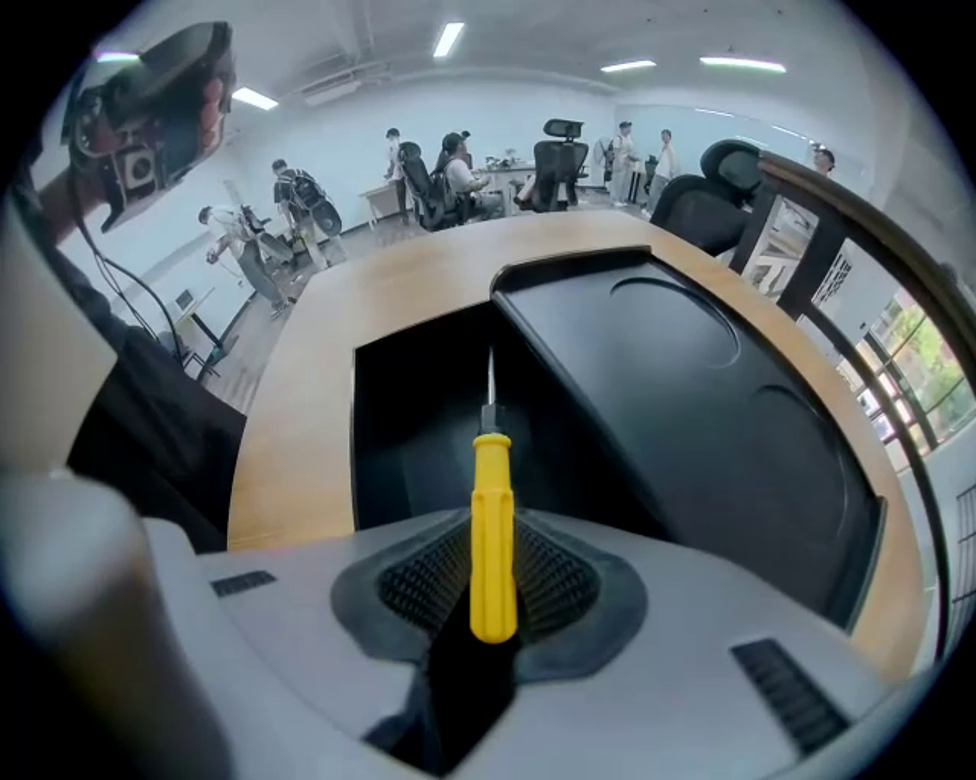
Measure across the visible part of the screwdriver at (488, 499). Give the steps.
Real size ≈ 2.0 cm
Edges: (471, 499), (513, 499)
Apparent size = 513 - 471 = 42 px
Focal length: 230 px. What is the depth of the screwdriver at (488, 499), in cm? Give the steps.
Distance from the camera = focal length × real size / apparent size = 230 × 2.0 / 42 = 11.0 cm
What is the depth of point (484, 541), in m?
0.100
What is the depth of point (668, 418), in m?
0.076
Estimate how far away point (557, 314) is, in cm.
11.7
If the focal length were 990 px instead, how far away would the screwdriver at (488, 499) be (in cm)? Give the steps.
Distance from the camera = focal length × real size / apparent size = 990 × 2.0 / 42 = 47.1 cm
